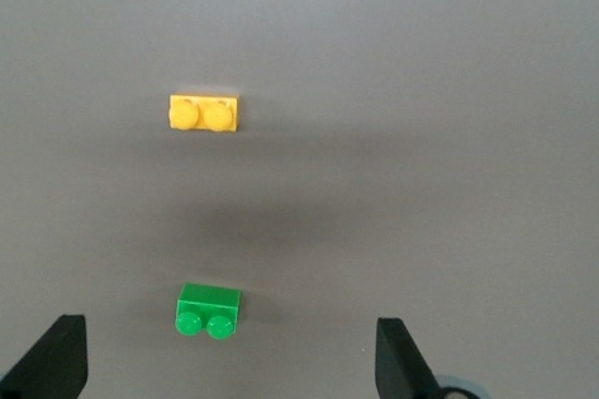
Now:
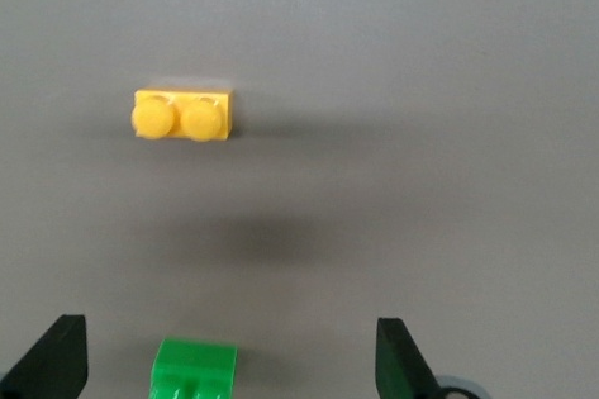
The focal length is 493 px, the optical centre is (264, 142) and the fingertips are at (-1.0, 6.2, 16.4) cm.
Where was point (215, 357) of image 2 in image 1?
[224, 297]
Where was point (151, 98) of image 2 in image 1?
[181, 100]
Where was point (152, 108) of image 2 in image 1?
[183, 107]
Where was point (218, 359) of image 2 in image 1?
[226, 298]
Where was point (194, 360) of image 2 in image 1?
[208, 298]
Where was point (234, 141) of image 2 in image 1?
[241, 132]
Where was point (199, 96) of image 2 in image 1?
[216, 100]
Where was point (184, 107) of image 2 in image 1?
[205, 107]
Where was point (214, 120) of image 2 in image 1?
[227, 117]
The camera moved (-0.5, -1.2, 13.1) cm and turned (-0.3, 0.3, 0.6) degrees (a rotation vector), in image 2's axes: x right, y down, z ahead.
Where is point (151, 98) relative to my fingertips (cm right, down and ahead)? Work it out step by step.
Same point in image 1: (181, 100)
Lens distortion: small
Without the rotation = (181, 100) rotated by (0.3, -0.3, -0.6) degrees = (178, 98)
Parallax in x = 178 - 151 = 27 px
Pixels from centre = 178 - 264 = -86 px
Depth = (focal length * move right - pixels from centre * move ahead) / parallax = (493 * (-0.5) - (-86) * 13.1) / 27 = (-246.5 - (-1126.6)) / 27 = 880.1 / 27 = 32.6 cm
Right of the camera = (x - centre x) * depth / focal length = (151 - 264) * 32.6 / 493 = -7.5 cm
Down from the camera = (y - centre y) * depth / focal length = (98 - 142) * 32.6 / 493 = -2.9 cm
From the fingertips = (right, down, depth) - fingertips = (-7.5, -2.9, 32.6) - (-1.0, 6.2, 16.4) = (-6.5, -9.1, 16.2) cm
Would closing now pinch that exact spot? no
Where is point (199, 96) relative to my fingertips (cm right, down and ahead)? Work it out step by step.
Same point in image 1: (216, 100)
Lens distortion: small, but the shift is too small to rely on once the turn is undone
Depth: about 32.8 cm
Right of the camera = (x - centre x) * depth / focal length = (199 - 264) * 32.8 / 493 = -4.3 cm
Down from the camera = (y - centre y) * depth / focal length = (96 - 142) * 32.8 / 493 = -3.1 cm
From the fingertips = (right, down, depth) - fingertips = (-4.3, -3.1, 32.8) - (-1.0, 6.2, 16.4) = (-3.3, -9.3, 16.4) cm
Would closing now pinch that exact spot? no
